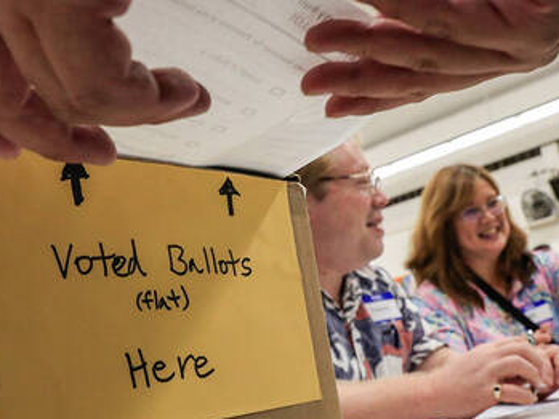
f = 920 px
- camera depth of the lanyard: 75.6 inches
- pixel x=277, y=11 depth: 18.5 inches
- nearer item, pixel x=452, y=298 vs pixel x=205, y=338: Pixel x=205, y=338
